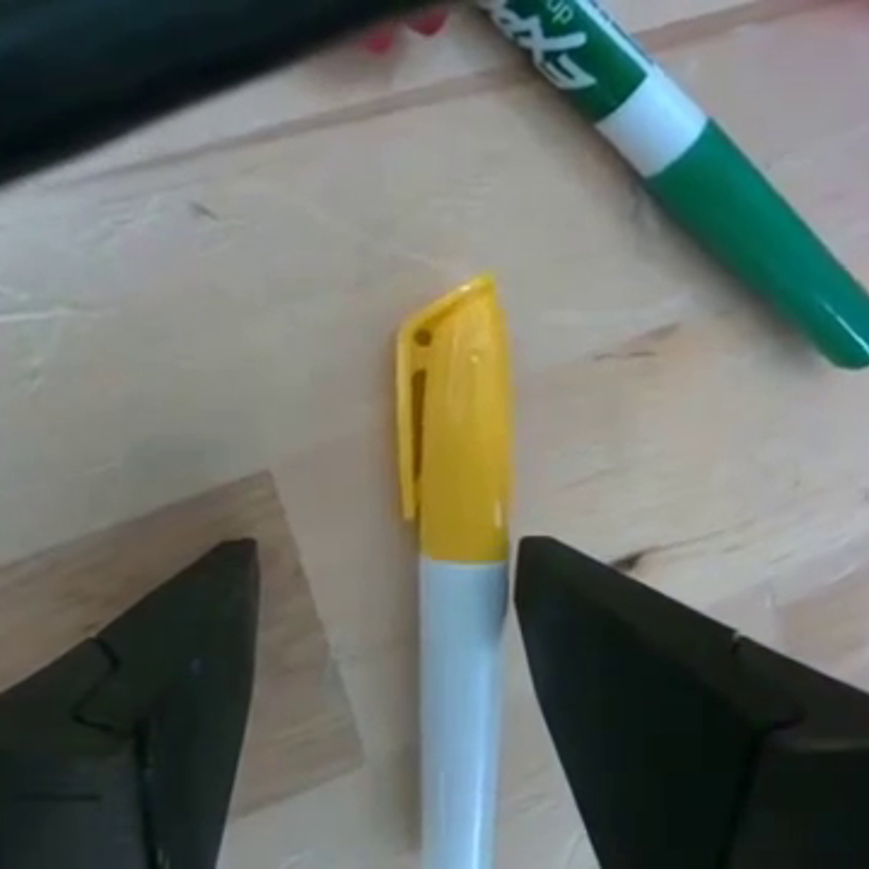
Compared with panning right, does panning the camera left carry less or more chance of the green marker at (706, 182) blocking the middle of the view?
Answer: less
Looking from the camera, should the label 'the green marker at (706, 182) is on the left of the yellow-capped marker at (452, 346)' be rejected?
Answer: yes
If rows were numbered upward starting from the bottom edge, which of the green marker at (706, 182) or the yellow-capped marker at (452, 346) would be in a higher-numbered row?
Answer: the green marker
